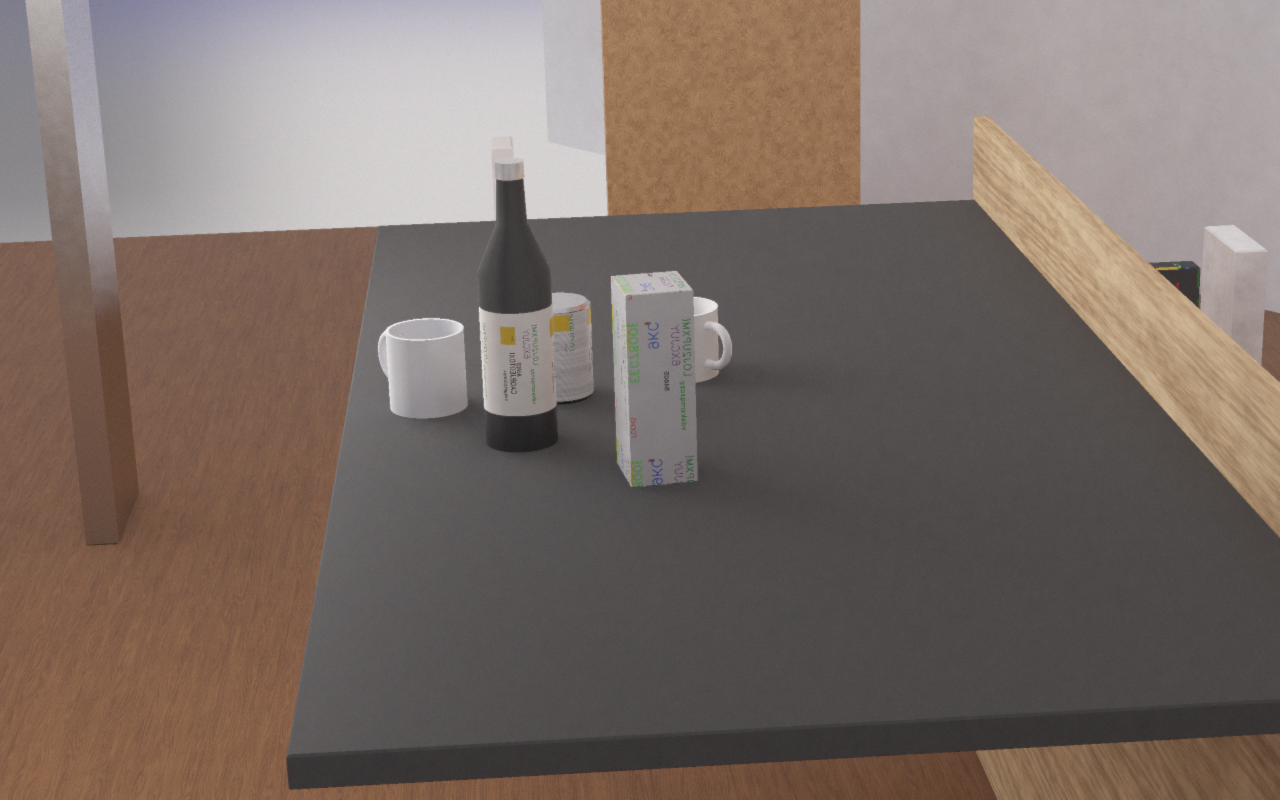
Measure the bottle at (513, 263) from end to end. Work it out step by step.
Actual size ≈ 30.6 cm
Opposite edges: (508, 158), (523, 451)
Size in pixels = sqrt((523 - 508)^2 + (451 - 158)^2) = 293 px
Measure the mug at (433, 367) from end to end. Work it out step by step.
Actual size ≈ 9.0 cm
Opposite edges: (383, 370), (465, 366)
Size in pixels = sqrt((465 - 383)^2 + (370 - 366)^2) = 82 px
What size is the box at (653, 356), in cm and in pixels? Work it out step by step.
Actual size ≈ 21.1 cm
Opposite edges: (651, 273), (658, 484)
Size in pixels = sqrt((658 - 651)^2 + (484 - 273)^2) = 211 px
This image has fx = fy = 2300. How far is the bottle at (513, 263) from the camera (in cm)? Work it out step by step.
Distance from the camera = focal length * actual size / size in pixels = 2300 * 30.6 / 293 = 240.2 cm
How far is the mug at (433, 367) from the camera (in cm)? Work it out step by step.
Distance from the camera = focal length * actual size / size in pixels = 2300 * 9.0 / 82 = 252.4 cm
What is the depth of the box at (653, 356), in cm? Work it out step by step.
Distance from the camera = focal length * actual size / size in pixels = 2300 * 21.1 / 211 = 230.0 cm
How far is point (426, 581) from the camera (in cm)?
207.3
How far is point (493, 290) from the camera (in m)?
2.350
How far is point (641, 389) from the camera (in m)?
2.259
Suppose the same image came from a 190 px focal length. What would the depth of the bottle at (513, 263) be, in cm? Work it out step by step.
Distance from the camera = focal length * actual size / size in pixels = 190 * 30.6 / 293 = 19.8 cm
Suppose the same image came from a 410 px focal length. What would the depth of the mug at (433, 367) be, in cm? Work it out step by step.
Distance from the camera = focal length * actual size / size in pixels = 410 * 9.0 / 82 = 45.0 cm
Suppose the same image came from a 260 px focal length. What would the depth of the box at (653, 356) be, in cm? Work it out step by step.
Distance from the camera = focal length * actual size / size in pixels = 260 * 21.1 / 211 = 26.0 cm
